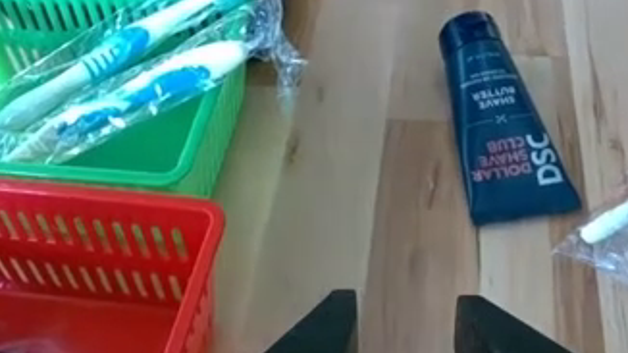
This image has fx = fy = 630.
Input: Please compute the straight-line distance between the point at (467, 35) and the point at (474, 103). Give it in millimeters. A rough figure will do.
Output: 37
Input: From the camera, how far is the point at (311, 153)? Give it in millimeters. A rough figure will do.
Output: 286
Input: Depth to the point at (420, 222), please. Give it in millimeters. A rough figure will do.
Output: 254
